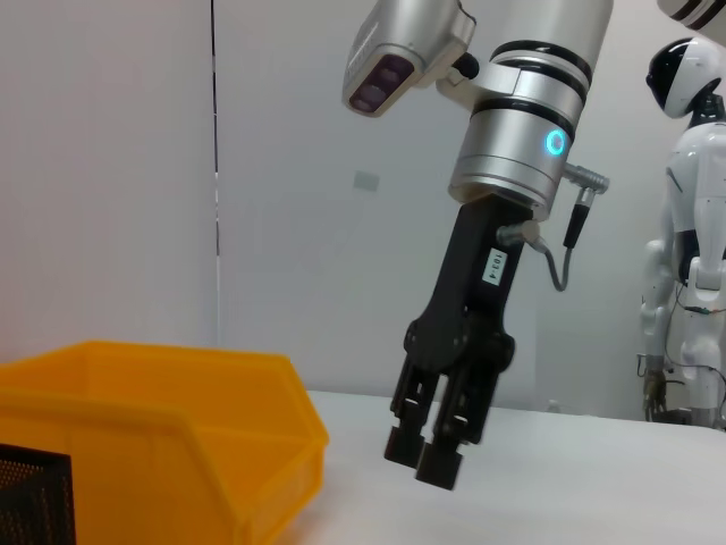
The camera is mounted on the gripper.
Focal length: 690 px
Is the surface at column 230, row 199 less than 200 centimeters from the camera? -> Yes.
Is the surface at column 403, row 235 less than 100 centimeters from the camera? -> Yes.
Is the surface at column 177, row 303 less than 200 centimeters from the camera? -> Yes.
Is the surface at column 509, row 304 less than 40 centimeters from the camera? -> No.
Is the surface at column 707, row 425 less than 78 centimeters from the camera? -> No.
